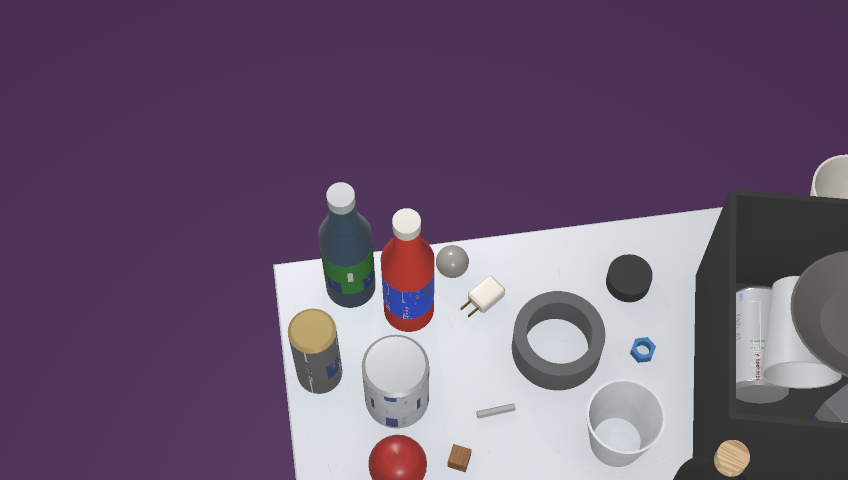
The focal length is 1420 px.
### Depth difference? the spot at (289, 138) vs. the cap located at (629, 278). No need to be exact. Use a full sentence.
Compared with the cap located at (629, 278), the spot at (289, 138) is farther from the lens by 1.1 meters.

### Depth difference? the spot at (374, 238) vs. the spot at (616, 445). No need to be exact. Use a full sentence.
Compared with the spot at (616, 445), the spot at (374, 238) is farther from the lens by 1.1 meters.

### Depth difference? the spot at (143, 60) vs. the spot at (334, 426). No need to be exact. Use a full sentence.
Compared with the spot at (334, 426), the spot at (143, 60) is farther from the lens by 1.2 meters.

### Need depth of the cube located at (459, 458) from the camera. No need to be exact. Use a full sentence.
The range from the camera to the cube located at (459, 458) is 1.6 meters.

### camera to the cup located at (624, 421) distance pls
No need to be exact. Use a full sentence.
The estimated depth of the cup located at (624, 421) from the camera is 1.6 meters.

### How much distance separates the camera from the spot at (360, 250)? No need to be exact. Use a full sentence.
Seen from the camera, the spot at (360, 250) lies at a depth of 1.6 meters.

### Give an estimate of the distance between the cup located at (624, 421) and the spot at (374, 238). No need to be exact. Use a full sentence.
In the real scene, the cup located at (624, 421) and the spot at (374, 238) are separated by 1.1 meters, point to point.

